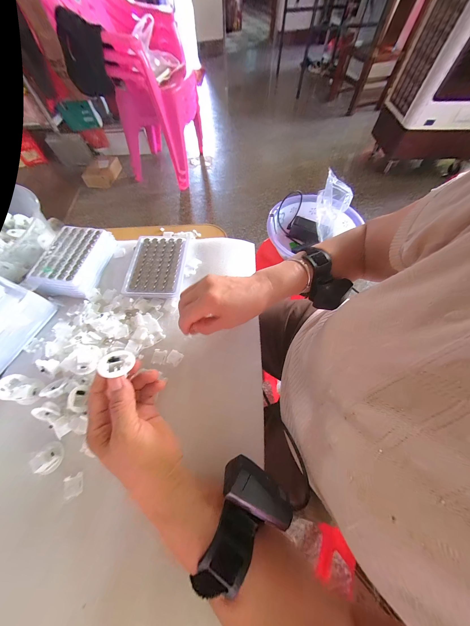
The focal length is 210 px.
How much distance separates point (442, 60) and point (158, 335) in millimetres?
2095

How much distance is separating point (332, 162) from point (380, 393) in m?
2.480

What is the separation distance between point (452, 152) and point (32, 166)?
364.7 centimetres

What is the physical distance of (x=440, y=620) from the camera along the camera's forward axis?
12.2 centimetres

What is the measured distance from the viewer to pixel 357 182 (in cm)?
182.2

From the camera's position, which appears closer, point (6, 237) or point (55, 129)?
point (6, 237)

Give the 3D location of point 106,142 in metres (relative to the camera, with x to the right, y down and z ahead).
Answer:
(-1.196, -1.590, 1.958)

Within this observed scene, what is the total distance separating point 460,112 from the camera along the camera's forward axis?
4.652 feet

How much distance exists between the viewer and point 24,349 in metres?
0.322

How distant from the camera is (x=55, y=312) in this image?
1.135ft

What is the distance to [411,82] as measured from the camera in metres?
1.342

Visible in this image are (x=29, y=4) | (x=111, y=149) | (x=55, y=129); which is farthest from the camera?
(x=111, y=149)

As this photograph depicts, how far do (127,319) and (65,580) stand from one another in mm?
287

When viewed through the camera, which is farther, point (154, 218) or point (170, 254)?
point (154, 218)

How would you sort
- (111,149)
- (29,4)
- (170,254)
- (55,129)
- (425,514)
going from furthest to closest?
(111,149)
(55,129)
(29,4)
(170,254)
(425,514)

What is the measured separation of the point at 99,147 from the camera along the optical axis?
196.6 cm

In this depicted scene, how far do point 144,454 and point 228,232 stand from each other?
1.479m

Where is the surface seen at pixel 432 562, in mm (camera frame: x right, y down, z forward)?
(117, 148, 124)

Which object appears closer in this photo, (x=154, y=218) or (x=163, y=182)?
(x=154, y=218)

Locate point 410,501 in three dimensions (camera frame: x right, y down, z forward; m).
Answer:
(0.119, 0.128, 0.142)

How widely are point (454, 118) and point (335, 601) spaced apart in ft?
8.237

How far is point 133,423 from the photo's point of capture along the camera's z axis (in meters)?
0.195

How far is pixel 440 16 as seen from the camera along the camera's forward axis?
1131 mm
